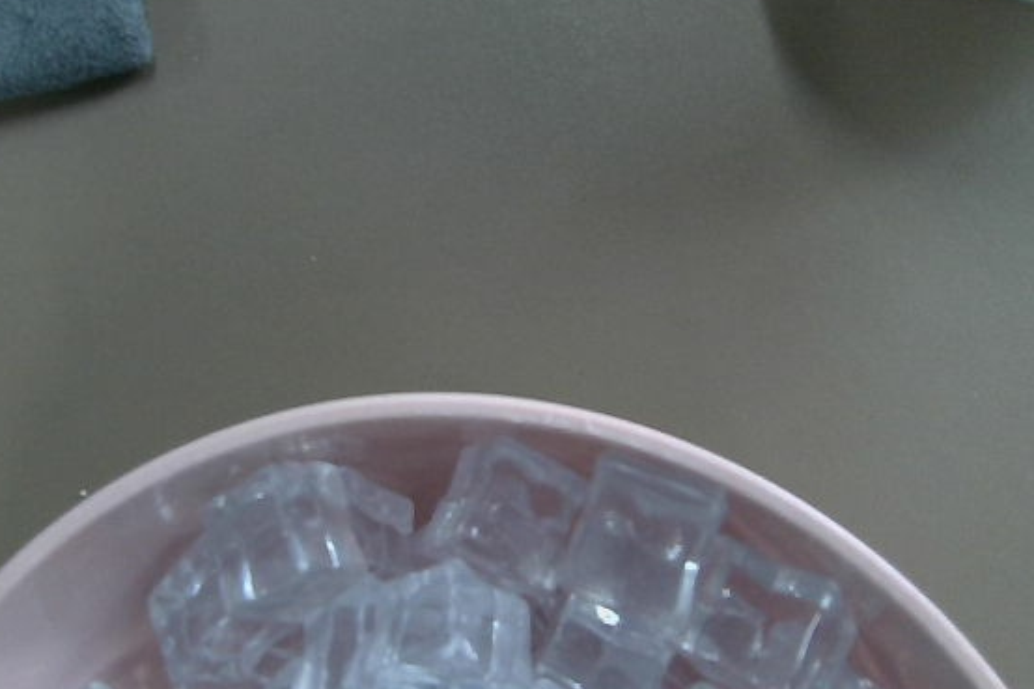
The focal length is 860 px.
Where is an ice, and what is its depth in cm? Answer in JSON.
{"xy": [648, 525], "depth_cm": 14.9}
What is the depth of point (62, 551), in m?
0.137
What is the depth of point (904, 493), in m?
0.217
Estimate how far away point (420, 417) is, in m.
0.132
